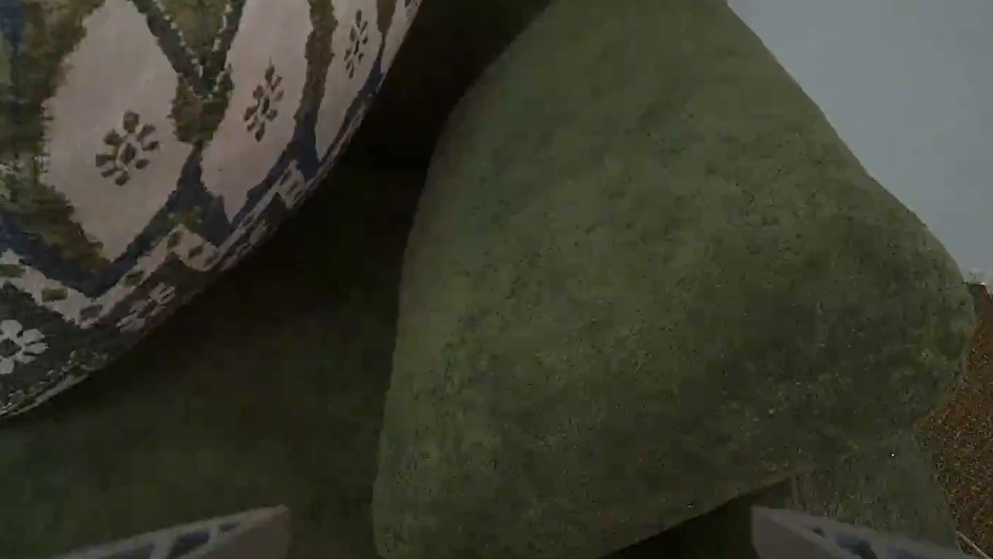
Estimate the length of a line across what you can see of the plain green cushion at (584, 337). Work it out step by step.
Real span: about 28.4 cm
Edges: (375, 516), (831, 129)
Apparent span = sqrt((831 - 375)^2 + (516 - 129)^2) = 598 px
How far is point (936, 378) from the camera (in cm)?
25.1
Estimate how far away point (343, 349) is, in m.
0.513
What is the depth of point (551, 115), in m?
0.410
